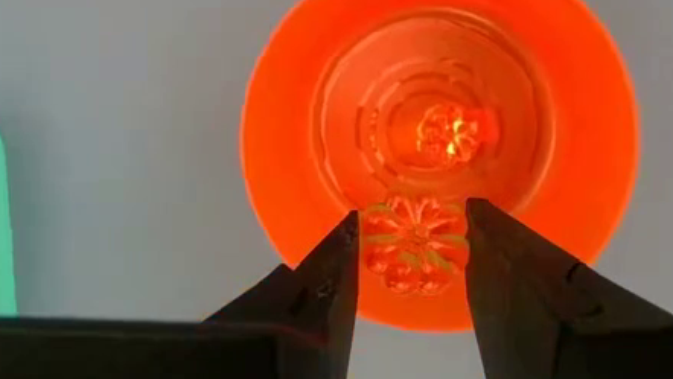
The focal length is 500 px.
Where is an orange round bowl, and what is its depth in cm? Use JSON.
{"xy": [312, 60], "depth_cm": 16.6}
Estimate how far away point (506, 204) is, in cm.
18.6
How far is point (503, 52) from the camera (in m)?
0.17
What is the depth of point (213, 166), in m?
0.21
